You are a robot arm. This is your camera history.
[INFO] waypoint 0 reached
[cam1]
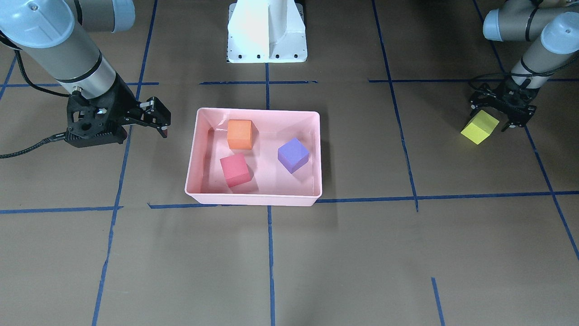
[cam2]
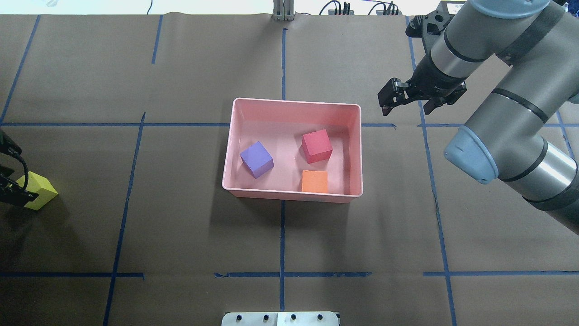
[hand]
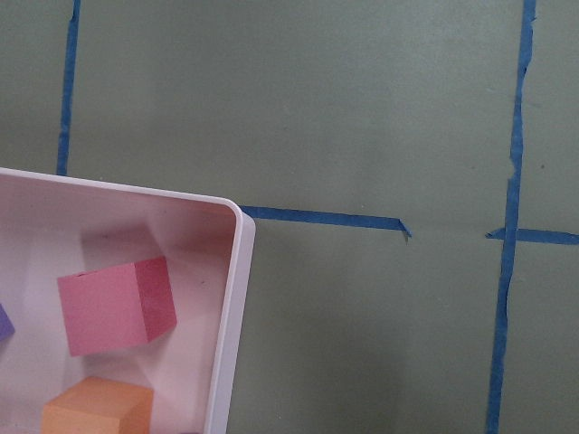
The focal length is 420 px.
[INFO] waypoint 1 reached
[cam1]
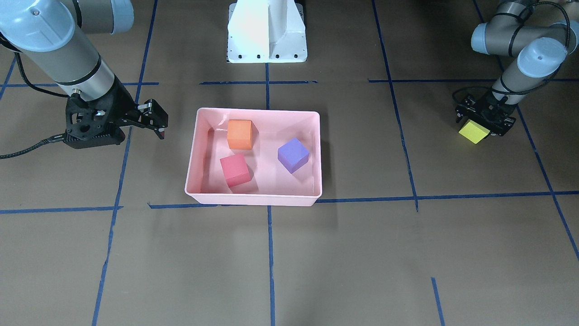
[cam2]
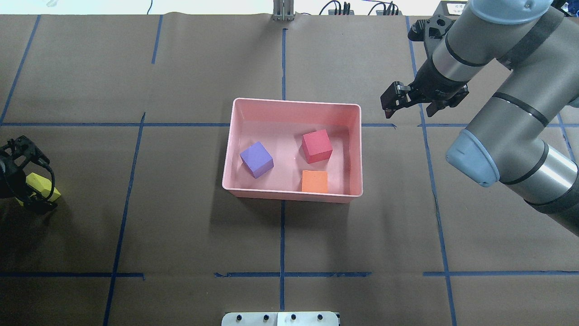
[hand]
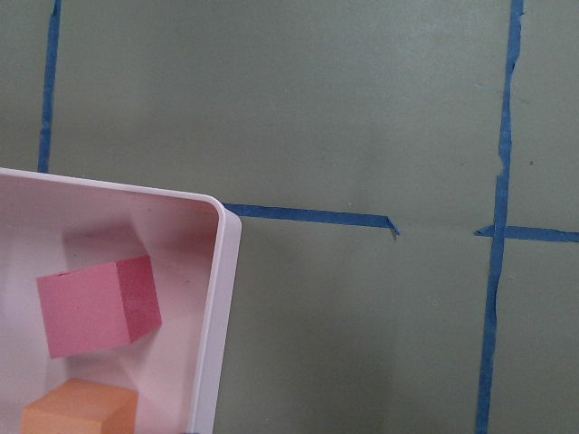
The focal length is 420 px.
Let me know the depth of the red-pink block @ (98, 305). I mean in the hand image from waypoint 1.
~30.4 centimetres
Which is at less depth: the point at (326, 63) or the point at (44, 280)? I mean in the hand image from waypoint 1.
The point at (44, 280)
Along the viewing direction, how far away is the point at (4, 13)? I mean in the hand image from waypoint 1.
~38.2 centimetres
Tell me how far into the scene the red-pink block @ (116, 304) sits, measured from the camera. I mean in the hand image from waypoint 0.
~31.3 centimetres
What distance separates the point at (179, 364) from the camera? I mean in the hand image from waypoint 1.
~36.1 centimetres
